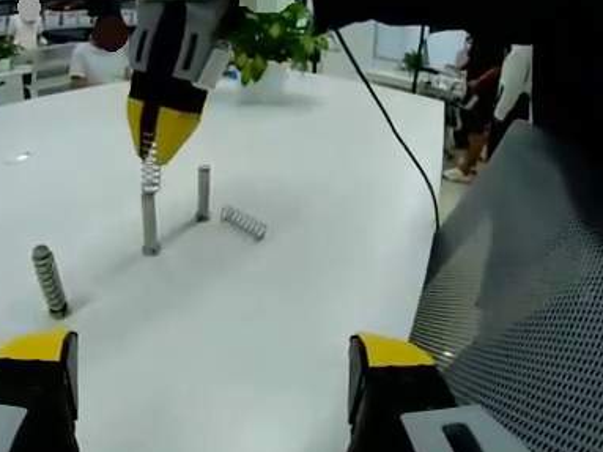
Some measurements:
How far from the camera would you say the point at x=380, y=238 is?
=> 35.7 centimetres
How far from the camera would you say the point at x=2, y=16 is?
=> 270.3 centimetres
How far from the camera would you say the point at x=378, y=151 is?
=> 62.7 centimetres
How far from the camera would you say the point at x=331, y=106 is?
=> 100.0 centimetres
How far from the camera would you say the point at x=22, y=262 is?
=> 21.8 centimetres
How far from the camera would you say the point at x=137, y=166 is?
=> 42.9 centimetres
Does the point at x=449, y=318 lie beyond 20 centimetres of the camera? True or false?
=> true
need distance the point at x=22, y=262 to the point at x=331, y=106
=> 94.8 centimetres
